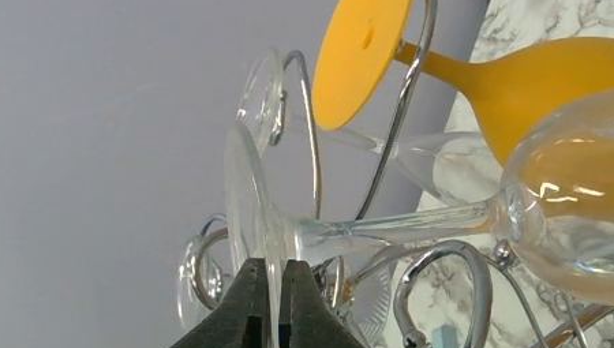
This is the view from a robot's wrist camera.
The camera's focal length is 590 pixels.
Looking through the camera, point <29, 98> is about 602 mm away.
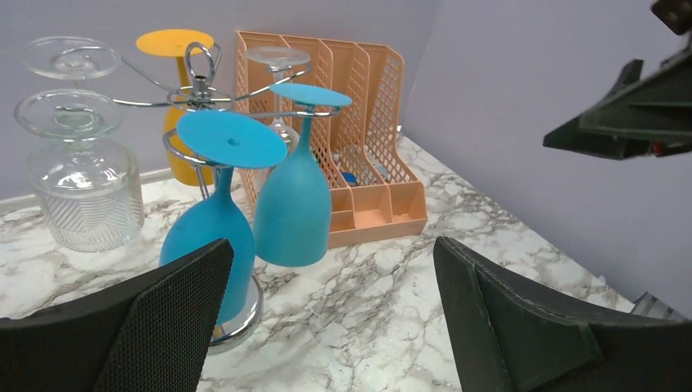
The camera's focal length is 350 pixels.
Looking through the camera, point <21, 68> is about 507 mm away.
